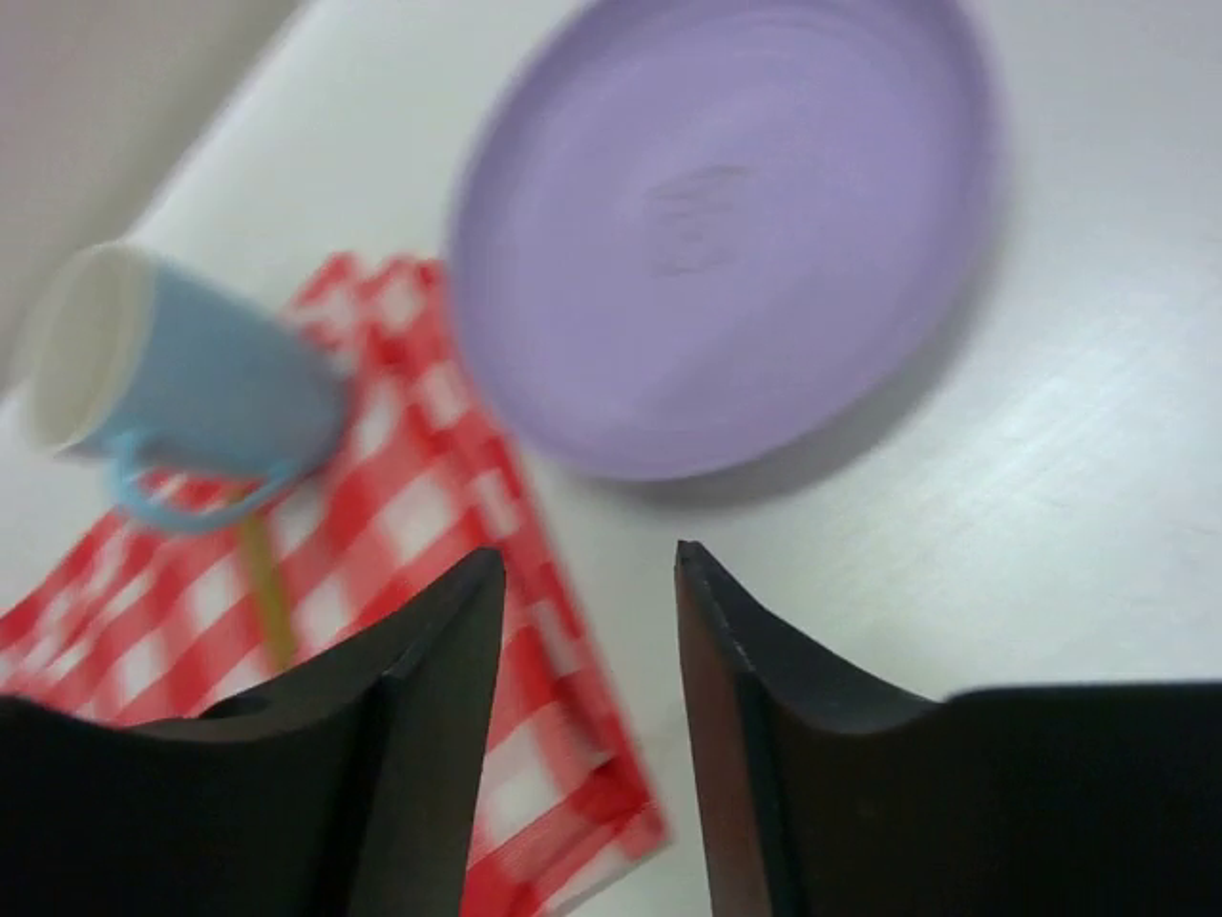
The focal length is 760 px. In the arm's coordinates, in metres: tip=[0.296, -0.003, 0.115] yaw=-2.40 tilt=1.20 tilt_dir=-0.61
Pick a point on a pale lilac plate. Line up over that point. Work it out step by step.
Pale lilac plate: pixel (728, 201)
Spot straight below the gripper: (761, 598)
Gap right in the image ≈ -0.001 m
Gap up in the image ≈ 0.138 m
Image right, in the arm's axes = (cos(yaw), sin(yaw)) = (cos(-2.40), sin(-2.40)) = (-0.737, -0.675)
Image up, in the arm's axes = (-sin(yaw), cos(yaw)) = (0.675, -0.737)
Move = gap right × image right + gap up × image up = -0.001 × (-0.737, -0.675) + 0.138 × (0.675, -0.737) = (0.094, -0.101) m
Goal = tip + move = (0.296, -0.003) + (0.094, -0.101) = (0.390, -0.104) m
Length of the move = √(0.094² + (-0.101)²) = 0.138 m
Already lined up (within 0.02 m)? 0.138 ≥ 0.02, so no
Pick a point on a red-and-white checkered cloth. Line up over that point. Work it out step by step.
Red-and-white checkered cloth: pixel (138, 631)
Spot straight below the gripper: (761, 598)
Gap right in the image ≈ -0.326 m
Gap up in the image ≈ 0.001 m
Image right, in the arm's axes = (cos(yaw), sin(yaw)) = (cos(-2.40), sin(-2.40)) = (-0.737, -0.675)
Image up, in the arm's axes = (-sin(yaw), cos(yaw)) = (0.675, -0.737)
Move = gap right × image right + gap up × image up = -0.326 × (-0.737, -0.675) + 0.001 × (0.675, -0.737) = (0.241, 0.219) m
Goal = tip + move = (0.296, -0.003) + (0.241, 0.219) = (0.537, 0.216) m
Length of the move = √(0.241² + 0.219²) = 0.326 m
Already lined up (within 0.02 m)? 0.326 ≥ 0.02, so no
